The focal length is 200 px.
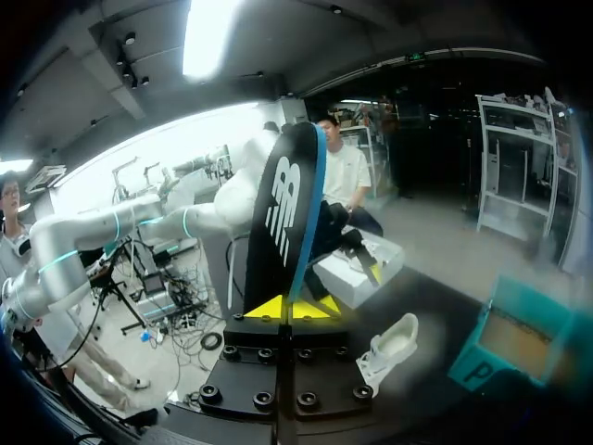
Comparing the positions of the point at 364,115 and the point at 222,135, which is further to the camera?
the point at 222,135

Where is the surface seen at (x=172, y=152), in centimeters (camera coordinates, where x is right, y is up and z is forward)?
(-268.5, 165.1, 368.6)

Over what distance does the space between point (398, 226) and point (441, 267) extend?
1.014 m

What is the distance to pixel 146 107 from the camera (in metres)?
2.965

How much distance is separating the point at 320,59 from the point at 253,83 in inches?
72.04

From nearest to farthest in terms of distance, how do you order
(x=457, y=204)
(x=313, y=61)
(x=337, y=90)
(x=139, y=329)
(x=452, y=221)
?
(x=139, y=329)
(x=452, y=221)
(x=457, y=204)
(x=313, y=61)
(x=337, y=90)

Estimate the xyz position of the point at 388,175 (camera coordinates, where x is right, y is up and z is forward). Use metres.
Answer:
(1.843, 0.919, 3.265)

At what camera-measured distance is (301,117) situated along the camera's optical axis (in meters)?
4.625

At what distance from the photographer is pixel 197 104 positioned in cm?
358.9

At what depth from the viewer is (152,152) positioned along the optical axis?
3.442 metres

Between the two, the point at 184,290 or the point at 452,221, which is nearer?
the point at 184,290

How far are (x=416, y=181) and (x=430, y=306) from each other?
419.9 cm

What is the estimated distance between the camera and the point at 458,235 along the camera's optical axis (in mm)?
1880

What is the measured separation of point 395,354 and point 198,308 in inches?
73.00

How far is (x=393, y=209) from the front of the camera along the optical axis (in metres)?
3.002

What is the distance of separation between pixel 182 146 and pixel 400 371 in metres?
4.908

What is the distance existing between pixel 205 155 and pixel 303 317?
64.86 inches

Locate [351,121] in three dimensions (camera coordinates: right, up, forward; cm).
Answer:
(114.9, 192.5, 318.5)

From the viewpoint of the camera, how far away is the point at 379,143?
2932mm

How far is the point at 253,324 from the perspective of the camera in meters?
0.081

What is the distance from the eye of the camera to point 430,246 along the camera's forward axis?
1.912m

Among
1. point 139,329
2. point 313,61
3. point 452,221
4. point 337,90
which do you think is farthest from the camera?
point 337,90

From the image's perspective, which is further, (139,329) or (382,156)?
(382,156)
